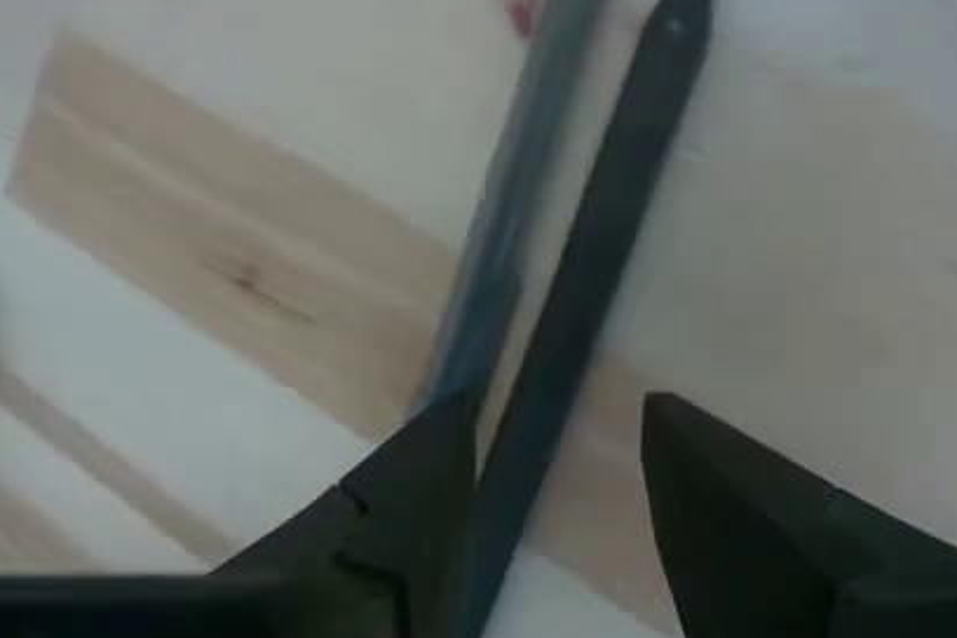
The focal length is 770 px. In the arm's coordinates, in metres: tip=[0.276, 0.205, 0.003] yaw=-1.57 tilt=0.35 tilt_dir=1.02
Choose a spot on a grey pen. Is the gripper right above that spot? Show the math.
Grey pen: at (489, 280)
Spot straight below the gripper: (583, 390)
Gap right in the image ≈ -0.017 m
Gap up in the image ≈ 0.016 m
Image right, in the arm's axes = (cos(yaw), sin(yaw)) = (cos(-1.57), sin(-1.57)) = (0.001, -1.000)
Image up, in the arm's axes = (-sin(yaw), cos(yaw)) = (1.000, 0.001)
Move = gap right * image right + gap up * image up = -0.017 * (0.001, -1.000) + 0.016 * (1.000, 0.001) = (0.016, 0.017) m
New position = tip + move = (0.276, 0.205) + (0.016, 0.017) = (0.292, 0.222) m
Length of the move = sqrt(0.016^2 + 0.017^2) = 0.023 m
Lined up (within 0.02 m)? 0.023 >= 0.02, so no
